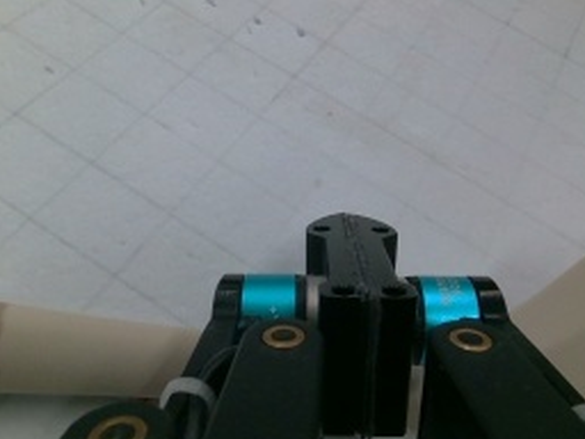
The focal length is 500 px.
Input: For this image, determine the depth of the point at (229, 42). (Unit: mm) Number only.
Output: 152
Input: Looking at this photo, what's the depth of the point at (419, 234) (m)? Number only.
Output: 0.130
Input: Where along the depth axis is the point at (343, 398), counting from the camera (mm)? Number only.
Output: 75
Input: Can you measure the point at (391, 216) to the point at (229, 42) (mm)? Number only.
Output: 73
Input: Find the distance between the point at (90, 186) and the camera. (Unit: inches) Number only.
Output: 4.7
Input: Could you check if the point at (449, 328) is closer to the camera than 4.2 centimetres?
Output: No.
